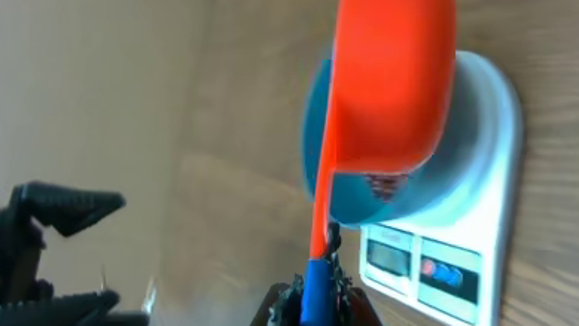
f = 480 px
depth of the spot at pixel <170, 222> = 43.3 inches.
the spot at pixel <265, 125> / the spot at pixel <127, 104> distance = 16.4 inches.
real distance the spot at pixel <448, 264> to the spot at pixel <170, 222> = 32.4 inches.
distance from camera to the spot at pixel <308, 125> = 17.4 inches.
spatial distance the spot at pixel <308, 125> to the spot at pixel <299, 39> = 11.9 inches.
